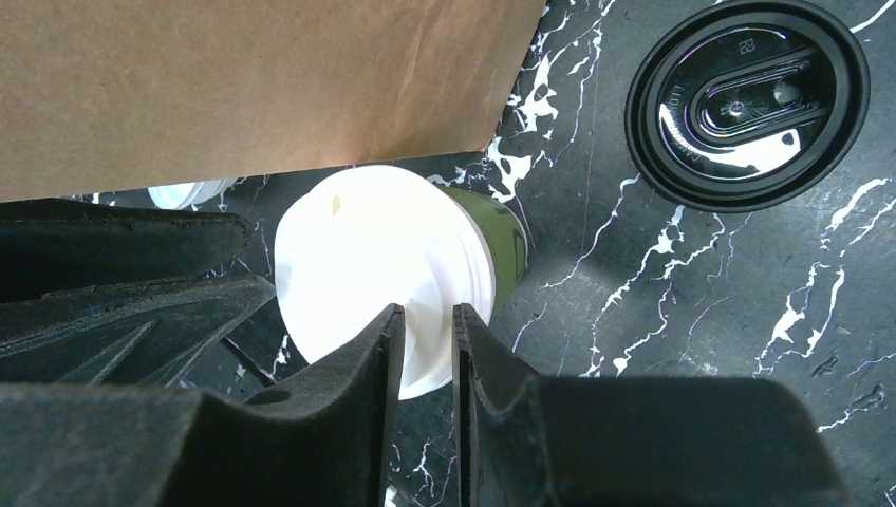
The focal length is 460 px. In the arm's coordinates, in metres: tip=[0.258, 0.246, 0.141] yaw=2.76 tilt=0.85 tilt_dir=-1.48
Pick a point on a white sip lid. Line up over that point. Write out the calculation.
White sip lid: pixel (377, 243)
Spot straight below the gripper: (436, 306)
Gap right in the image ≈ -0.022 m
Gap up in the image ≈ 0.022 m
Image right, in the arm's axes = (cos(yaw), sin(yaw)) = (cos(2.76), sin(2.76)) = (-0.928, 0.372)
Image up, in the arm's axes = (-sin(yaw), cos(yaw)) = (-0.372, -0.928)
Move = gap right × image right + gap up × image up = -0.022 × (-0.928, 0.372) + 0.022 × (-0.372, -0.928) = (0.012, -0.029) m
Target = tip + move = (0.258, 0.246) + (0.012, -0.029) = (0.270, 0.217) m
Distance to move = √(0.012² + (-0.029)²) = 0.031 m
Lined up before the move (within 0.02 m)? 0.031 ≥ 0.02, so no
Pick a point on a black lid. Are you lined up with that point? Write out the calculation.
Black lid: pixel (745, 113)
Spot straight below the gripper: (436, 306)
Gap right in the image ≈ 0.095 m
Gap up in the image ≈ 0.070 m
Image right, in the arm's axes = (cos(yaw), sin(yaw)) = (cos(2.76), sin(2.76)) = (-0.928, 0.372)
Image up, in the arm's axes = (-sin(yaw), cos(yaw)) = (-0.372, -0.928)
Move = gap right × image right + gap up × image up = 0.095 × (-0.928, 0.372) + 0.070 × (-0.372, -0.928) = (-0.114, -0.030) m
Target = tip + move = (0.258, 0.246) + (-0.114, -0.030) = (0.144, 0.216) m
Distance to move = √((-0.114)² + (-0.030)²) = 0.118 m
Lined up (within 0.02 m)? 0.118 ≥ 0.02, so no
